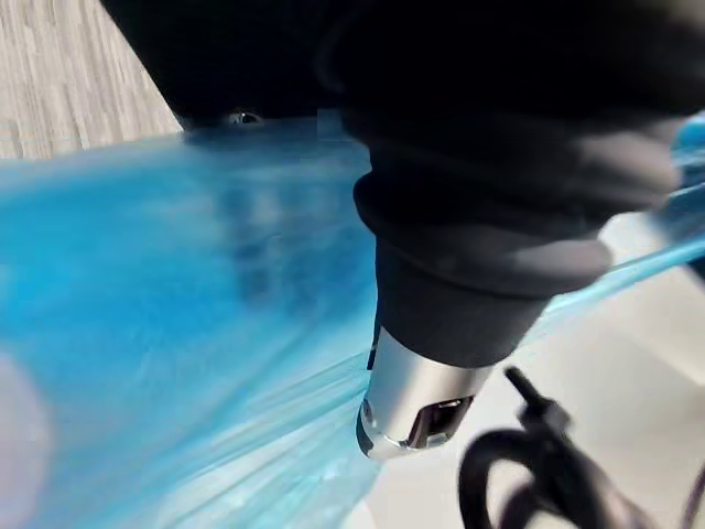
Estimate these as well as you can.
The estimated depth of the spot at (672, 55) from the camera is 5 cm.
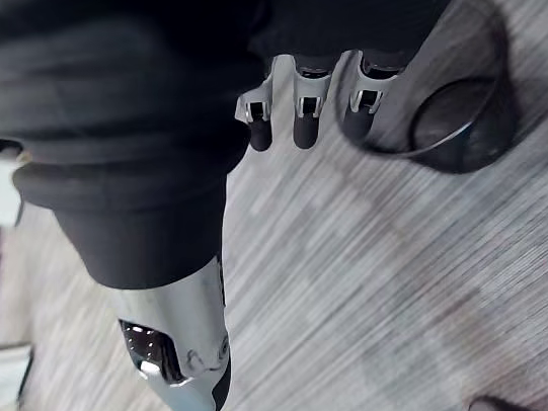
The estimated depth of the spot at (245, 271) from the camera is 97 cm.
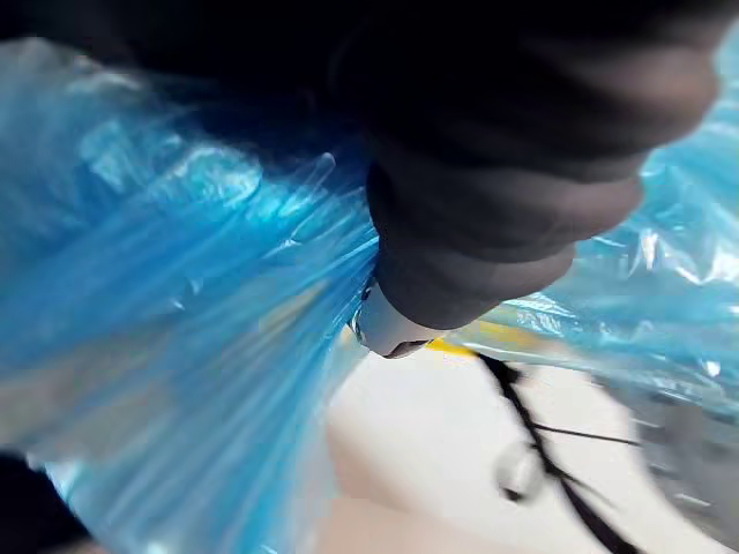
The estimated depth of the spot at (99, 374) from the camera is 12 cm.
